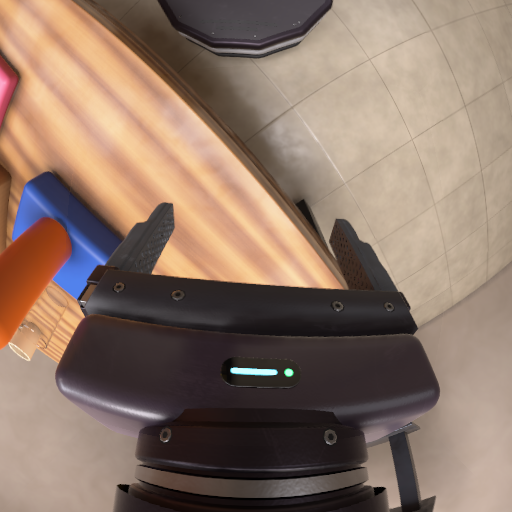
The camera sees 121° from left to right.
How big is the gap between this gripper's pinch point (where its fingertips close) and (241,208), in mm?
118

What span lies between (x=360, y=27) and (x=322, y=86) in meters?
0.328

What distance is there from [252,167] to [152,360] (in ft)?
0.843

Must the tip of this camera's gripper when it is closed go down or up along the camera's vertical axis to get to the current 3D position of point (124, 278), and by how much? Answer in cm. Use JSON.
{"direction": "down", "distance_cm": 3.1}

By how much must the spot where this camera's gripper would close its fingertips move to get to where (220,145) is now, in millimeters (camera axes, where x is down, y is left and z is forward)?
(-91, 36, 69)

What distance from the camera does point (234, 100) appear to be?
787mm

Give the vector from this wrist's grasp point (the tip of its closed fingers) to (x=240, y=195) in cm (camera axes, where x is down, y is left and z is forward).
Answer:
(-4.5, 1.6, 10.3)

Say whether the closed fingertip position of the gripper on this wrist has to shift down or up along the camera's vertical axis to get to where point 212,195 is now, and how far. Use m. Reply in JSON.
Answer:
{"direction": "up", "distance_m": 0.045}

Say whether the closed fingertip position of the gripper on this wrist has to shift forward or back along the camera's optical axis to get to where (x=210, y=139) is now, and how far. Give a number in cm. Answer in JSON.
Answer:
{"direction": "forward", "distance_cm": 6.5}

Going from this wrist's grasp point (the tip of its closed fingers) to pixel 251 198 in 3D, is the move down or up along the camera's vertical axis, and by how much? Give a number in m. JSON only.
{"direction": "up", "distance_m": 0.042}

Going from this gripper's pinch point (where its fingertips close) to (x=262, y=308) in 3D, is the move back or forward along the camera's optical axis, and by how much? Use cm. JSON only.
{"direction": "back", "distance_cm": 9.2}

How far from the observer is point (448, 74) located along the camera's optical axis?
0.619 meters

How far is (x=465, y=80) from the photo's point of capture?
61.2 cm

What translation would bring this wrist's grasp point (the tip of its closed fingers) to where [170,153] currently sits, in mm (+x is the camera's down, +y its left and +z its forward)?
(-88, 91, 72)

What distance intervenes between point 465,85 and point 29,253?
1537 millimetres

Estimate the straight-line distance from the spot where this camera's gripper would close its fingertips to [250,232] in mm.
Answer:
132

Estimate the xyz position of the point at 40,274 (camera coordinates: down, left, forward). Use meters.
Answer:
(0.019, 0.221, 0.178)

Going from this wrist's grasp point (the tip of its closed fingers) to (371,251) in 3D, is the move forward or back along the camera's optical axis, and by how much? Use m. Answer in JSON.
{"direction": "back", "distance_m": 0.034}

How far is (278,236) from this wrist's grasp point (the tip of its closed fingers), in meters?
0.138

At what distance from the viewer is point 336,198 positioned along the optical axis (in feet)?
3.379
